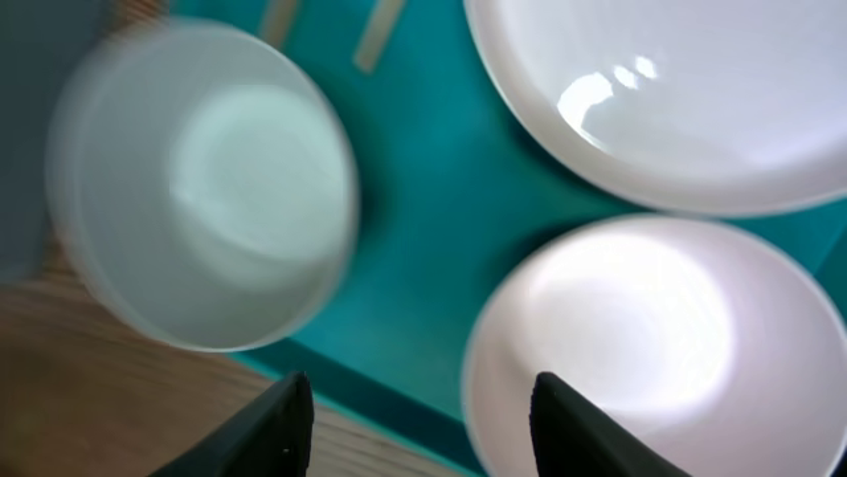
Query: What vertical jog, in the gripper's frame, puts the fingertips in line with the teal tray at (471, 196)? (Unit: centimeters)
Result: up: 0.9 cm
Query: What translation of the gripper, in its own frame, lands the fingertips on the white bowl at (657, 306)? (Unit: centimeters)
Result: right: 9.3 cm / down: 2.3 cm / forward: 7.0 cm
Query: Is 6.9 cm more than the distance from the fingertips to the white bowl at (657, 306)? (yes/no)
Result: no
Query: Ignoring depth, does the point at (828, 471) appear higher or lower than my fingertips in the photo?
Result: lower
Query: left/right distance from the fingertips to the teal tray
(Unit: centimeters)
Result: right: 2.2 cm
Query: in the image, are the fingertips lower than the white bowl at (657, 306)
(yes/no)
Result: yes
